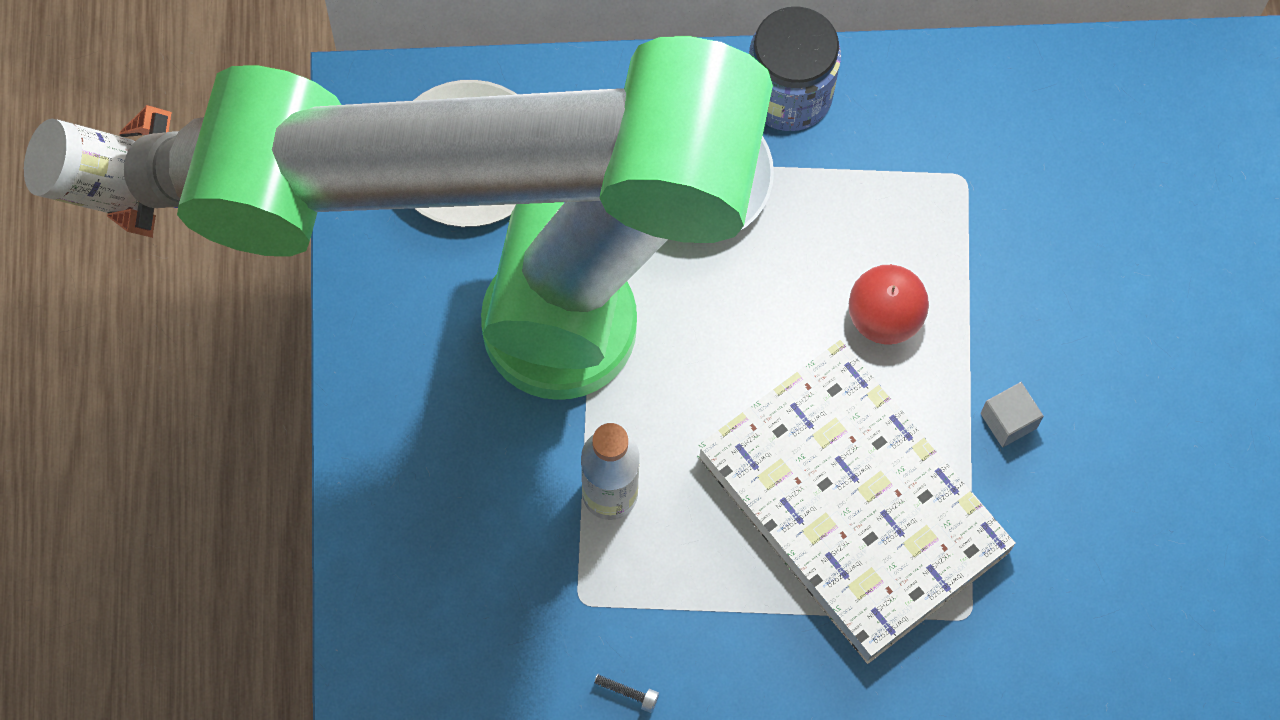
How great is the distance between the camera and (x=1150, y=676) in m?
2.123

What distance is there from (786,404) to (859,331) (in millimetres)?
100

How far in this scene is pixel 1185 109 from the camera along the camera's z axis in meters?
2.310

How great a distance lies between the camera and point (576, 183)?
1.800m

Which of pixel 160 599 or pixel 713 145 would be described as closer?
pixel 713 145

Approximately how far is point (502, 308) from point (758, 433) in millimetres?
263

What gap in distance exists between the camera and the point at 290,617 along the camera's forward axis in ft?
9.574

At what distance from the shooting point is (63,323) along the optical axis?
9.981ft

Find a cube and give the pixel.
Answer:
(1011, 414)

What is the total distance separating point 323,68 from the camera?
7.587 feet

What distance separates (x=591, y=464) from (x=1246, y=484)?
0.602 m

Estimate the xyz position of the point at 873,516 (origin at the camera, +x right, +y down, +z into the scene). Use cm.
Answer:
(20.5, 13.8, 213.4)

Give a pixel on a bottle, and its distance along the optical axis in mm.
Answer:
(78, 166), 2031 mm

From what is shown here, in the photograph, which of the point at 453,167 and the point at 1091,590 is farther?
the point at 1091,590

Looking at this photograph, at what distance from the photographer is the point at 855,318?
7.181 ft

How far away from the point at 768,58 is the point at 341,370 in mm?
481

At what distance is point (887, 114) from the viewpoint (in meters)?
2.304

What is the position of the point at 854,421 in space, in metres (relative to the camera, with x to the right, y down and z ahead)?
(0.191, 0.055, 2.164)
